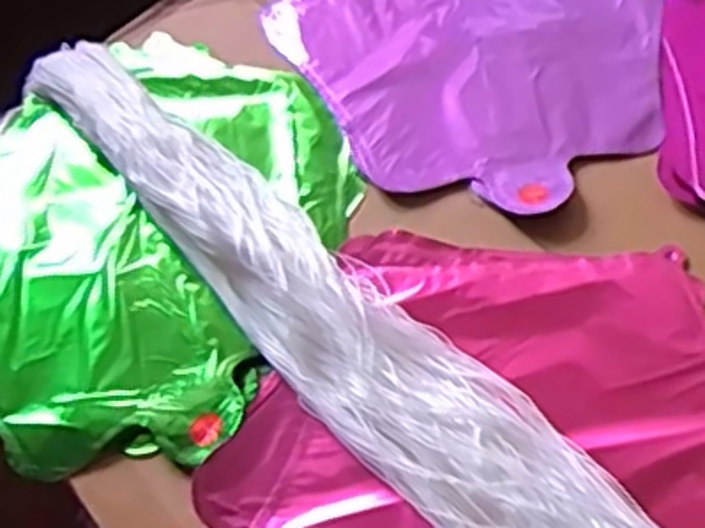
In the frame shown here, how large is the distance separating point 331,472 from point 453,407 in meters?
0.07

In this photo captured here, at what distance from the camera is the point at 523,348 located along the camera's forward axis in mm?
486

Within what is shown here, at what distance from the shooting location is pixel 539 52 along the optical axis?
608mm

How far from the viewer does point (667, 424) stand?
45.6cm

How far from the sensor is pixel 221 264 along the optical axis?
1.699 feet

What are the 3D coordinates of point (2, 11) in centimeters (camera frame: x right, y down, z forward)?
(-35.4, -25.7, 105.9)

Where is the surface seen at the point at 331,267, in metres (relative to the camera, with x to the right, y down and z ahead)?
(-0.010, 0.002, 0.504)

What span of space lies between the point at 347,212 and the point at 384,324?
3.75 inches

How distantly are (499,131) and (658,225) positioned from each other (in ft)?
0.34

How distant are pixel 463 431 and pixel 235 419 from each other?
112 millimetres

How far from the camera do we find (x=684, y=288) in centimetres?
49.5

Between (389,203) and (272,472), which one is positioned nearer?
(272,472)

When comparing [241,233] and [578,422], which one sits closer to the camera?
[578,422]

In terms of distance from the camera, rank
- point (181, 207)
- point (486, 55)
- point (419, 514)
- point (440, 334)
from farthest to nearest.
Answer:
point (486, 55) > point (181, 207) > point (440, 334) > point (419, 514)

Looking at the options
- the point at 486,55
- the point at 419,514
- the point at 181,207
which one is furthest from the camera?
the point at 486,55

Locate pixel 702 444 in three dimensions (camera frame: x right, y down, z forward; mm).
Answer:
(157, 81, 448)

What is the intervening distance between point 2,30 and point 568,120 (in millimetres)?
715

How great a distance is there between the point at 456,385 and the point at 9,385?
23.0 centimetres

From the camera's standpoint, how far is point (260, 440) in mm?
482

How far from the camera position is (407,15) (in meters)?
0.63

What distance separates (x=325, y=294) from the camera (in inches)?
19.62

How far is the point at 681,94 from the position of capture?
1.869 feet

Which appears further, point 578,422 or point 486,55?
point 486,55
